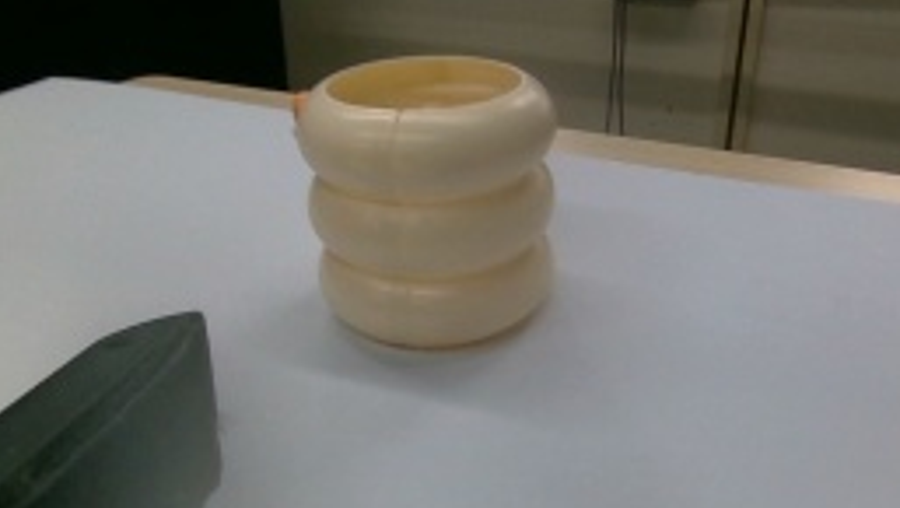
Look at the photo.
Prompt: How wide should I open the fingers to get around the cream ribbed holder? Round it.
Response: 4 inches

